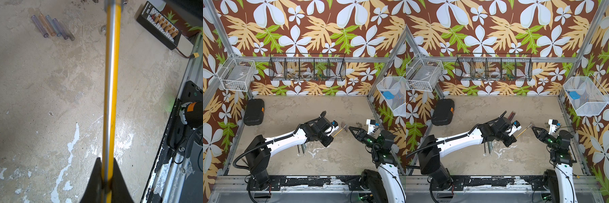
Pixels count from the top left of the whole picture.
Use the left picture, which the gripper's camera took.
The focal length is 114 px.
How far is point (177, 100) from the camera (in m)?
0.327
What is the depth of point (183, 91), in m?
0.339
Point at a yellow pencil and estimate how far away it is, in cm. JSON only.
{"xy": [112, 79], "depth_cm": 6.0}
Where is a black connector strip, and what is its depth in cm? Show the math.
Pixel: (159, 26)
Edges: (141, 9), (178, 41)
Size in the image = sqrt((178 - 141)^2 + (41 - 9)^2) = 49 px
Actual size: about 14.3 cm
Distance = focal length * actual size / size in the image = 114 * 14.3 / 49 = 33.3 cm
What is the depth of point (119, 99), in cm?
27.3
